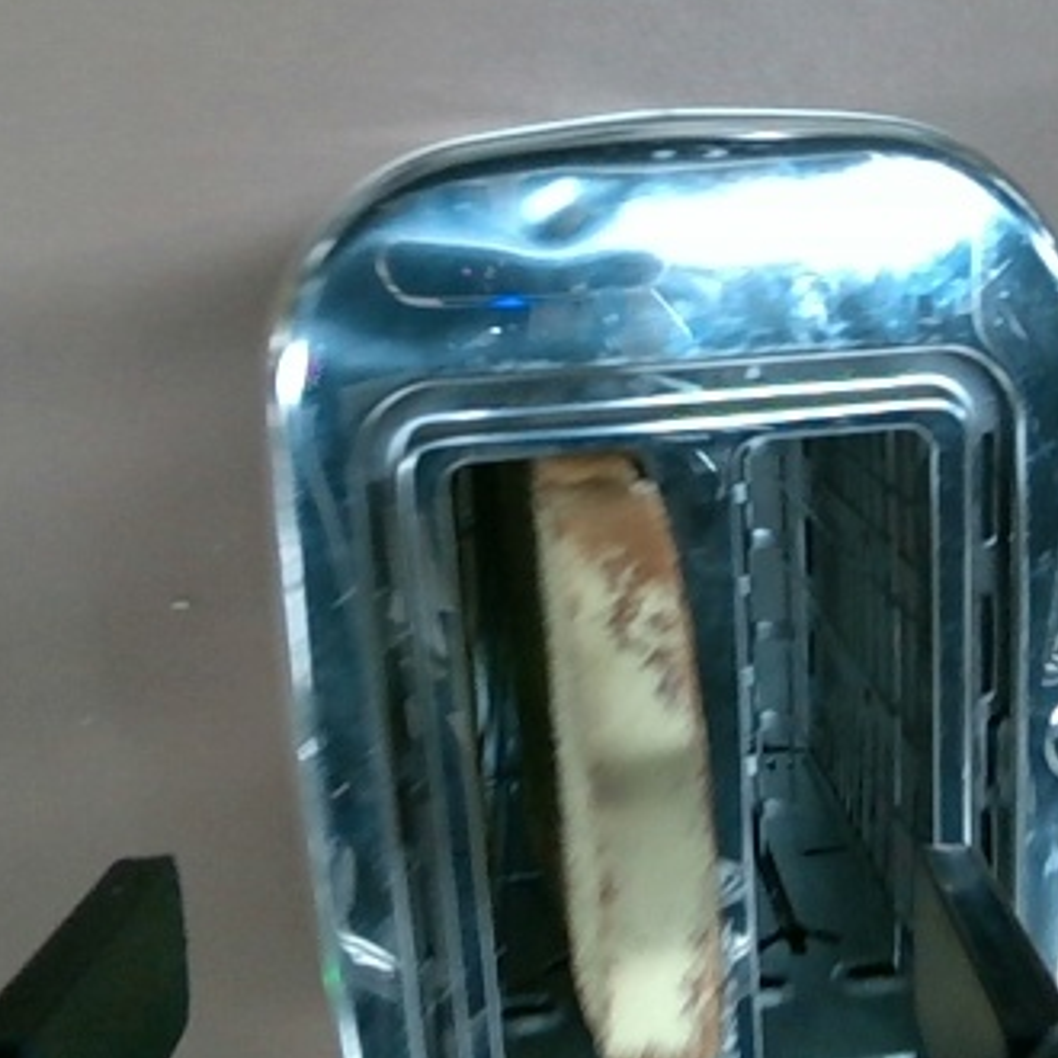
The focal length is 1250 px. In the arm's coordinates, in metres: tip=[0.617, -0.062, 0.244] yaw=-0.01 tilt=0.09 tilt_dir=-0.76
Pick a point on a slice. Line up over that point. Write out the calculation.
Slice: at (620, 649)
Where the gripper would land: (546, 687)
Gap right in the image ≈ 0.013 m
Gap up in the image ≈ 0.009 m
Image right, in the arm's axes = (cos(yaw), sin(yaw)) = (cos(-0.01), sin(-0.01)) = (1.000, -0.010)
Image up, in the arm's axes = (-sin(yaw), cos(yaw)) = (0.010, 1.000)
Move = gap right × image right + gap up × image up = 0.013 × (1.000, -0.010) + 0.009 × (0.010, 1.000) = (0.013, 0.009) m
New position = tip + move = (0.617, -0.062) + (0.013, 0.009) = (0.630, -0.053) m
Length of the move = √(0.013² + 0.009²) = 0.016 m
Lined up before the move (within 0.02 m)? 0.016 < 0.02, so yes
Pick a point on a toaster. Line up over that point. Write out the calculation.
Toaster: at (799, 319)
Where the gripper would land: (546, 687)
Gap right in the image ≈ 0.046 m
Gap up in the image ≈ 0.066 m
Image right, in the arm's axes = (cos(yaw), sin(yaw)) = (cos(-0.01), sin(-0.01)) = (1.000, -0.010)
Image up, in the arm's axes = (-sin(yaw), cos(yaw)) = (0.010, 1.000)
Move = gap right × image right + gap up × image up = 0.046 × (1.000, -0.010) + 0.066 × (0.010, 1.000) = (0.047, 0.066) m
New position = tip + move = (0.617, -0.062) + (0.047, 0.066) = (0.664, 0.004) m
Length of the move = √(0.047² + 0.066²) = 0.081 m
Lined up before the move (within 0.02 m)? 0.081 ≥ 0.02, so no
